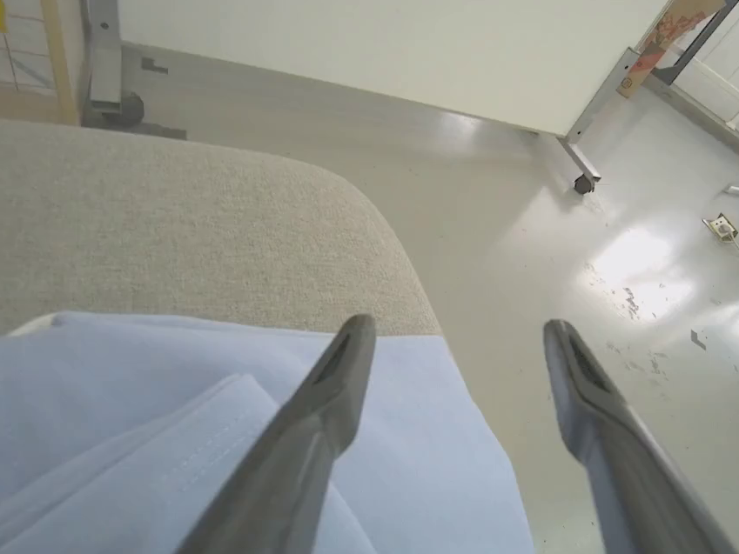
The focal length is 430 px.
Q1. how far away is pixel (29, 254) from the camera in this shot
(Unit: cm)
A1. 23.8 centimetres

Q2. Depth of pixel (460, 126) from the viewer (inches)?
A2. 53.1 inches

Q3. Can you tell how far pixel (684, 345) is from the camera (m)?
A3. 1.012 metres

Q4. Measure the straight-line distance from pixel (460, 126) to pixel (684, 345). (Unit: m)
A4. 0.917 metres

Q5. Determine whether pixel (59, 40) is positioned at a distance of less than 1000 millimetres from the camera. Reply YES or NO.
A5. YES

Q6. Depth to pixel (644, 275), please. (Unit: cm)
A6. 116.6 centimetres

